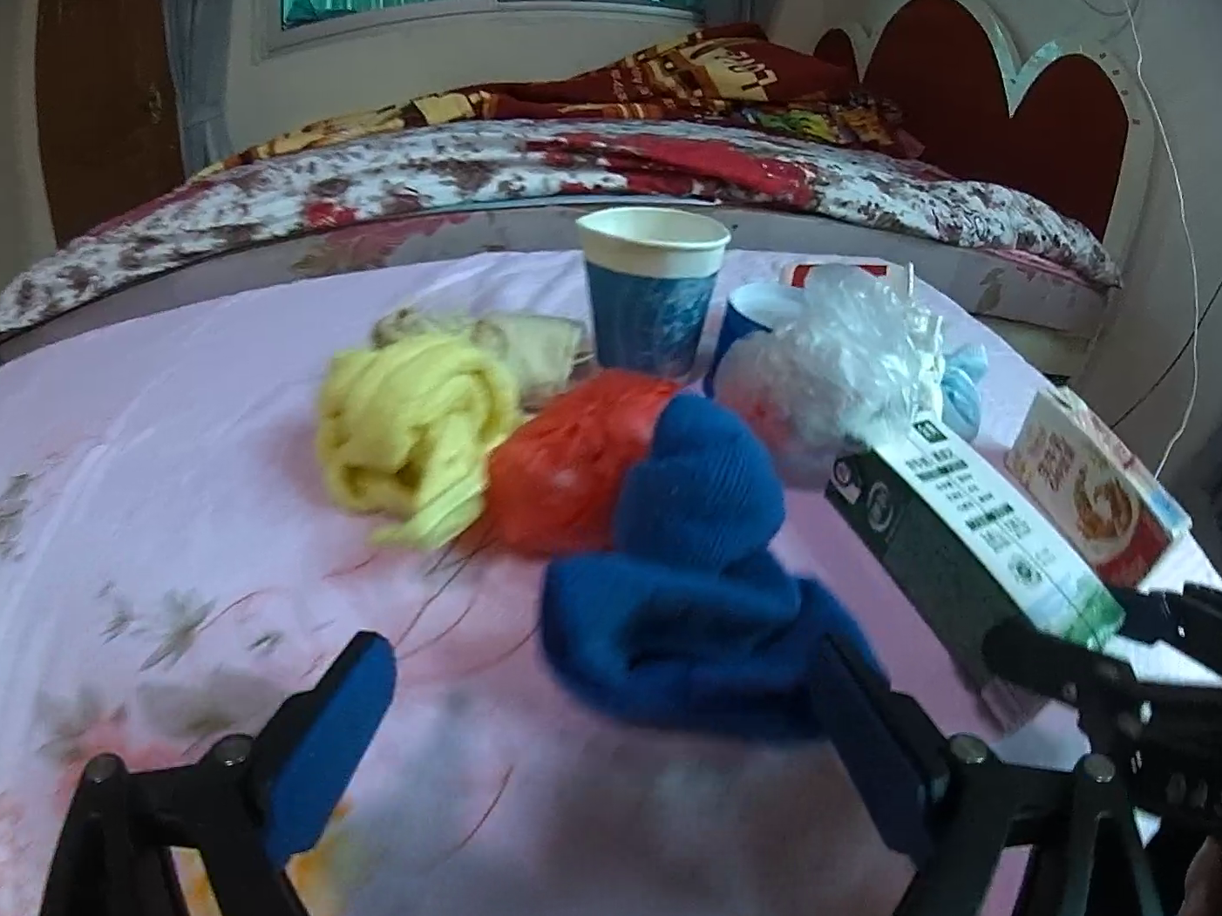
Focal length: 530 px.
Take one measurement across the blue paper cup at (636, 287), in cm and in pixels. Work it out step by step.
Real span ~ 6.0 cm
Endpoints: (585, 278), (711, 300)
Span in pixels = sqrt((711 - 585)**2 + (300 - 278)**2) = 128 px
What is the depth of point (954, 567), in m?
0.15
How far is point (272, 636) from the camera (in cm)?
15.5
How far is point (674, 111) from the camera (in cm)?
109.8
